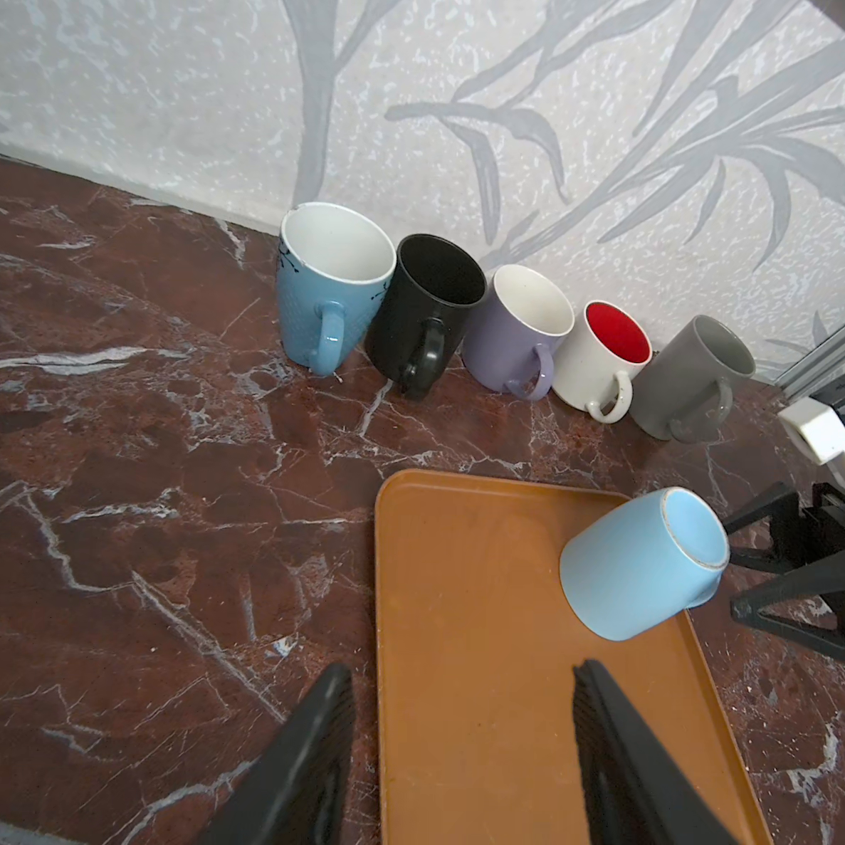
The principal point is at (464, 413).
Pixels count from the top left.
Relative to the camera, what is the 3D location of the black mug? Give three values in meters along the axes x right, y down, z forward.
(-0.033, -0.054, 0.373)
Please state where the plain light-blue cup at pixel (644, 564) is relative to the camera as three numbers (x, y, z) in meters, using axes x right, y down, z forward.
(0.124, 0.096, 0.330)
